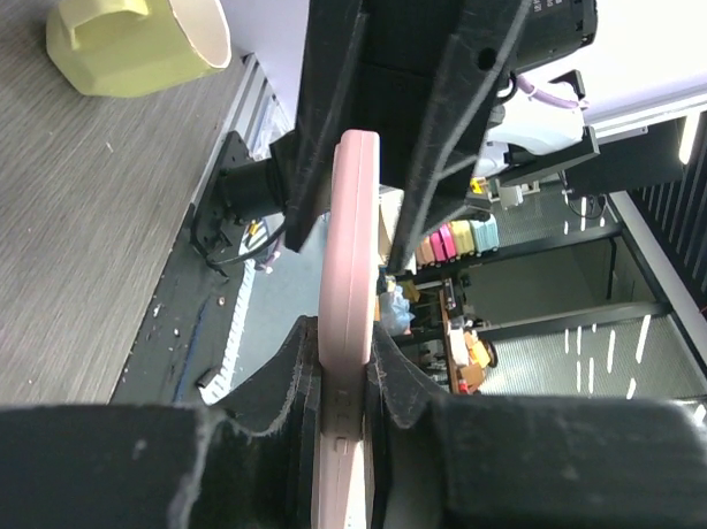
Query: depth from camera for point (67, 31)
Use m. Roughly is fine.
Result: About 0.29 m.
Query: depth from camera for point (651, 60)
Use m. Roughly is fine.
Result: About 0.71 m.
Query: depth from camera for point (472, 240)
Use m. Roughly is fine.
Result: About 4.81 m.
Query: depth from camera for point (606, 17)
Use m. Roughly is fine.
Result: About 0.66 m.
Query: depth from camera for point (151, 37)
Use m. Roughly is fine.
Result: About 0.29 m.
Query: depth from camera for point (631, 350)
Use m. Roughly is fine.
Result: About 3.74 m.
